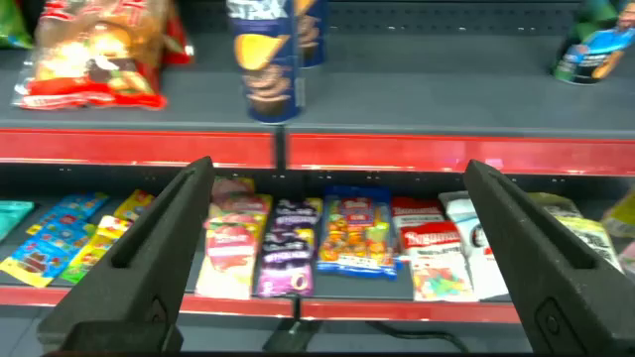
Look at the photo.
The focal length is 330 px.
the surface at x=69, y=225 camera distance: 76.4 cm
the surface at x=99, y=52 distance to camera: 39.5 cm
spatial distance the surface at x=536, y=160 to the surface at x=69, y=225: 92.9 cm
distance between the surface at x=390, y=182 and the surface at x=67, y=206: 79.9 cm
distance camera to the surface at x=536, y=160: 36.0 cm
